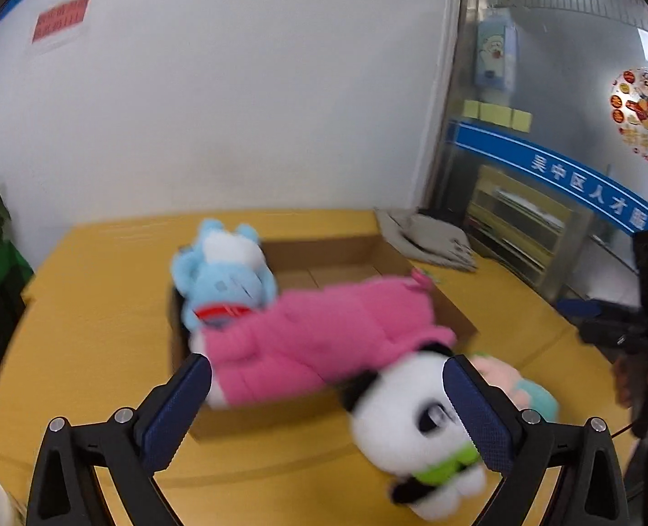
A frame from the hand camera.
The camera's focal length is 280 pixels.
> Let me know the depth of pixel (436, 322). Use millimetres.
485 millimetres
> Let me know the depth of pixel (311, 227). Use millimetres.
890 millimetres
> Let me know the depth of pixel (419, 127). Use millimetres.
1003 millimetres
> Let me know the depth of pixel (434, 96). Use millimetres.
936 millimetres
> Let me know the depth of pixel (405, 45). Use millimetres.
780 millimetres
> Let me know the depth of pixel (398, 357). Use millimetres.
329 millimetres
